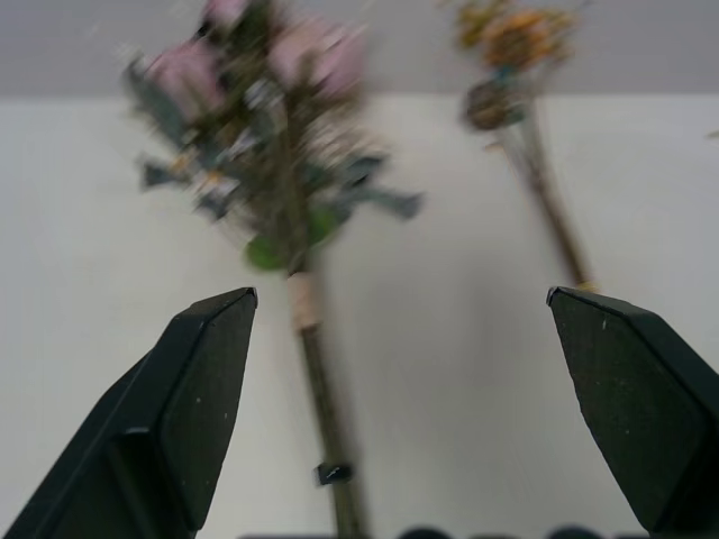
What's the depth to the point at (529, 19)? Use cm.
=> About 27.8 cm.
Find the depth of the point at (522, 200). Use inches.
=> Somewhere near 9.8 in.
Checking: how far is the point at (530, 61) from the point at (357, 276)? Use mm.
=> About 184 mm apart.
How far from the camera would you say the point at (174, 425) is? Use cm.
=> Looks like 6.2 cm.
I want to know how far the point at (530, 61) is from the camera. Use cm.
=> The point at (530, 61) sits about 28.3 cm away.
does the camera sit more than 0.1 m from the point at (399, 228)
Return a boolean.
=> True
